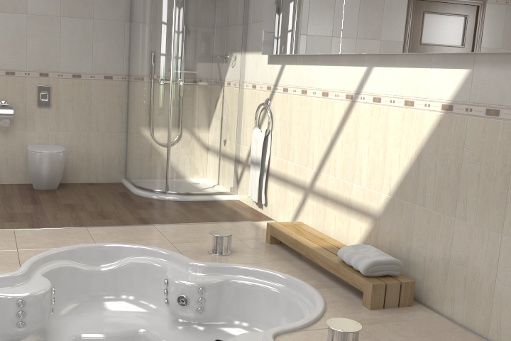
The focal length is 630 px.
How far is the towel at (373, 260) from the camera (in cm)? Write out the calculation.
Opposite edges: (341, 247), (398, 275)
Physical size ~ 34.4 cm
Size in the image = sqrt((398 - 341)**2 + (275 - 247)**2) = 64 px
Distance from the camera = focal length * physical size / size in the image = 630 * 34.4 / 64 = 338.6 cm
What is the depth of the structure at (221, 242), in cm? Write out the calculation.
Opposite edges: (220, 229), (220, 255)
Physical size ~ 17.0 cm
Size in the image = 255 - 229 = 26 px
Distance from the camera = focal length * physical size / size in the image = 630 * 17.0 / 26 = 411.9 cm
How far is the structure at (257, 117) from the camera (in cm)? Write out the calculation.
Opposite edges: (268, 98), (268, 133)
Physical size ~ 28.9 cm
Size in the image = 133 - 98 = 35 px
Distance from the camera = focal length * physical size / size in the image = 630 * 28.9 / 35 = 520.2 cm
